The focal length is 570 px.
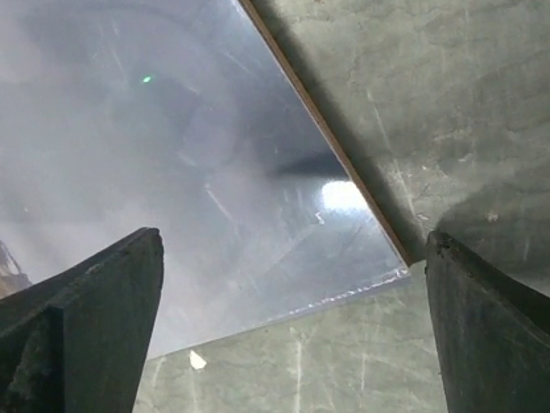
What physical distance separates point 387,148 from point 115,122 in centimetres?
9.4

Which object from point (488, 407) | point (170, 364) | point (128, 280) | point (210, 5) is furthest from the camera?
point (170, 364)

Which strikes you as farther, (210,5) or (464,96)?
(210,5)

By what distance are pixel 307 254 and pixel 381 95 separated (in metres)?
0.054

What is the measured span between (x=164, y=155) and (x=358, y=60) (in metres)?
0.076

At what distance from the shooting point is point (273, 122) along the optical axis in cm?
15.7

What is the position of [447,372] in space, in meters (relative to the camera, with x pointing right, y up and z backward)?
(0.037, -0.036, -0.124)

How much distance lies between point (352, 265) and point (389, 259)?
12 millimetres

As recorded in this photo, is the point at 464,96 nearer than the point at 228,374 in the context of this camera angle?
Yes

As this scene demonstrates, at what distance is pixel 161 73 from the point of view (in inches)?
6.69

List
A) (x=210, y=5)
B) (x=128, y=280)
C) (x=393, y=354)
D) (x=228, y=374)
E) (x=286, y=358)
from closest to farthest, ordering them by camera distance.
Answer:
1. (x=128, y=280)
2. (x=210, y=5)
3. (x=393, y=354)
4. (x=286, y=358)
5. (x=228, y=374)

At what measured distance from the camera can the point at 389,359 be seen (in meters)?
0.179

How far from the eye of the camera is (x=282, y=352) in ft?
0.678

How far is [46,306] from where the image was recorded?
0.093 m

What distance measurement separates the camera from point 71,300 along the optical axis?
98 mm

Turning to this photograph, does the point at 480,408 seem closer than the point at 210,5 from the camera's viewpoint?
Yes

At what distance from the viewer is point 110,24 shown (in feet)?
0.565

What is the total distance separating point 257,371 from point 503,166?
0.422 feet

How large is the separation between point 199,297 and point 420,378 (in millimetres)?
81

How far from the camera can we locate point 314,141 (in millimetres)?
153

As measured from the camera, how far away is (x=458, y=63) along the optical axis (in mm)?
124

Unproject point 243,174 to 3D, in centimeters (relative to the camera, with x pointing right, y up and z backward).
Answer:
(-0.9, 1.0, -17.2)

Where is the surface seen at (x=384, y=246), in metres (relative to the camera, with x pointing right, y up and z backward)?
(0.030, -0.011, -0.154)
